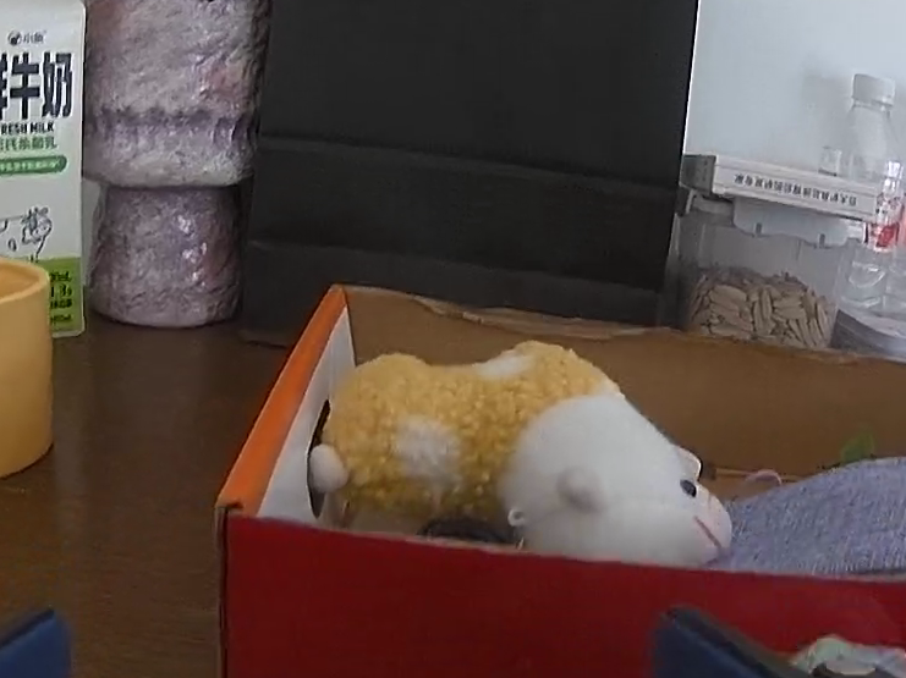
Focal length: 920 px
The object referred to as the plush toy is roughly 122 mm long.
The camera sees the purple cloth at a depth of 223 mm.
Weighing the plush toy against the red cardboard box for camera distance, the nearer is the red cardboard box.
